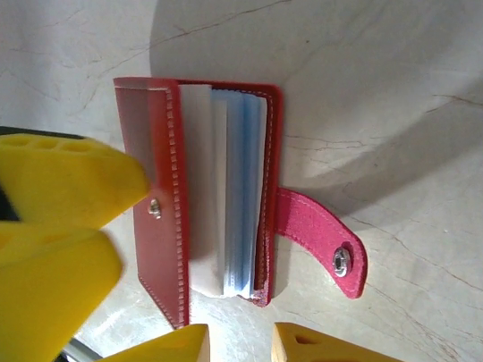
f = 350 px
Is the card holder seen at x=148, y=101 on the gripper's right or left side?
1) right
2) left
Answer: 2) left
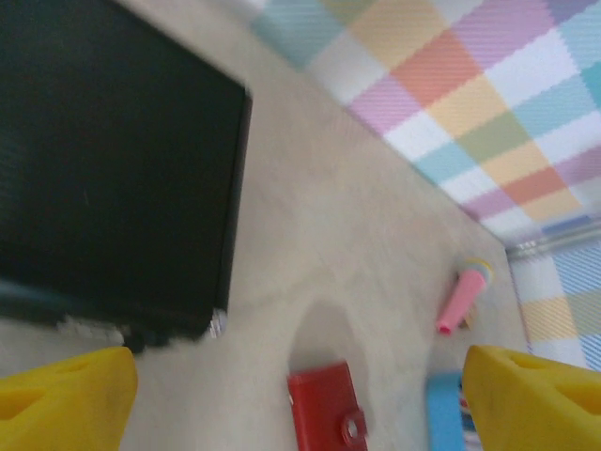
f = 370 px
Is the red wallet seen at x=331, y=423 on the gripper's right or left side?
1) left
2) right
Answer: 2) right
